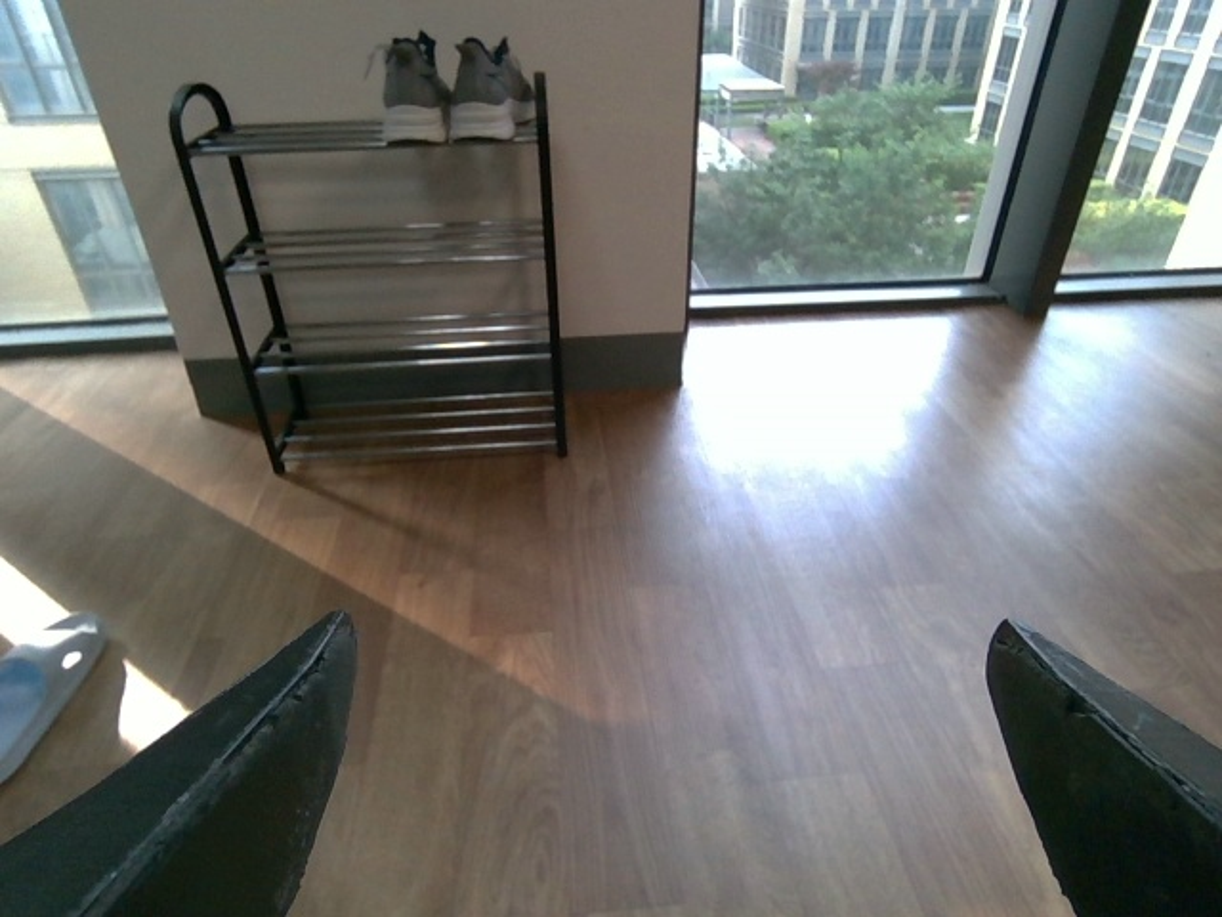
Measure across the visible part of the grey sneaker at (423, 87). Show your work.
Real span ≈ 8.7 cm
Edges: (385, 90), (448, 86)
Span in the image = sqrt((448 - 385)^2 + (90 - 86)^2) = 63 px
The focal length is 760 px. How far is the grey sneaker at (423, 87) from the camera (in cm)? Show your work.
Depth = focal length * real span / span in the image = 760 * 8.7 / 63 = 105.0 cm
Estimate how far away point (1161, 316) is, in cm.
175.9
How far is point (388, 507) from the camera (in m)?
1.13
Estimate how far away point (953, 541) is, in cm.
106.5
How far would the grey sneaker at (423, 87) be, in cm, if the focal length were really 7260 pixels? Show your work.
Depth = focal length * real span / span in the image = 7260 * 8.7 / 63 = 1002.6 cm
